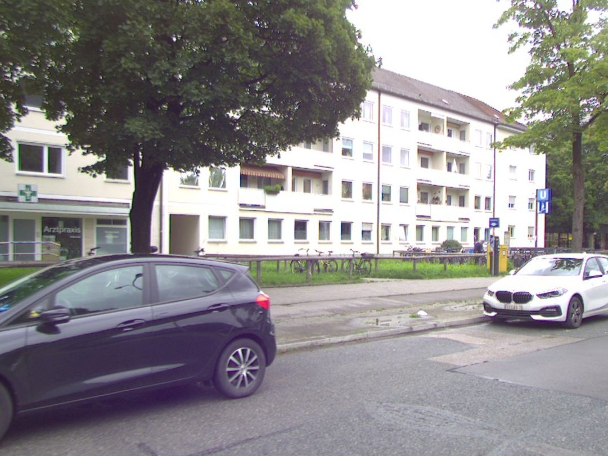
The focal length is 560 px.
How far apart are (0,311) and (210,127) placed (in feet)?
33.8

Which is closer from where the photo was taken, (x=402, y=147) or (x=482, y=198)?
(x=402, y=147)

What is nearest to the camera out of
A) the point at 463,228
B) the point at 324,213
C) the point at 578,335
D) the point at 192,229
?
the point at 578,335

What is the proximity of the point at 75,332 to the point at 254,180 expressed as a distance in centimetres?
3178

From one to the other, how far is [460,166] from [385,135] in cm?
1227

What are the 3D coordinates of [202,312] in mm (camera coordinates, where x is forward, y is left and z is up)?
(5415, 987, -796)

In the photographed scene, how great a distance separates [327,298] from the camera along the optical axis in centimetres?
1367

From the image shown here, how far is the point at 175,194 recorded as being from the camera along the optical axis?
3095 centimetres

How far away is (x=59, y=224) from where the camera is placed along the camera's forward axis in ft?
88.1

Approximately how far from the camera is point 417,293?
50.6 feet

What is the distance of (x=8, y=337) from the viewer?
14.3 feet

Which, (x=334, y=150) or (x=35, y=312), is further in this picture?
(x=334, y=150)

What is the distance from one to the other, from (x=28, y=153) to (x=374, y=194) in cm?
2350

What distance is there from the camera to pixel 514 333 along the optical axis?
9.90 metres

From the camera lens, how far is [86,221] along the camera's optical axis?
1092 inches

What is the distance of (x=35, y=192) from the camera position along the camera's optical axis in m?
25.6

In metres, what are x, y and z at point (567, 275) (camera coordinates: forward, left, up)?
(11.21, -5.30, -0.92)

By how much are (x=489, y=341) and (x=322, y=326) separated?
289cm

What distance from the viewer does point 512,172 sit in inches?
2218

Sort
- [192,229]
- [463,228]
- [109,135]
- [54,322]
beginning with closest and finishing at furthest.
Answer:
[54,322] → [109,135] → [192,229] → [463,228]

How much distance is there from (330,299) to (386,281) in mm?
5453

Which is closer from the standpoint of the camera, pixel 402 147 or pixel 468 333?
pixel 468 333

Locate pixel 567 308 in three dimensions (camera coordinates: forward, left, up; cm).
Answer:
(1088, -516, -152)
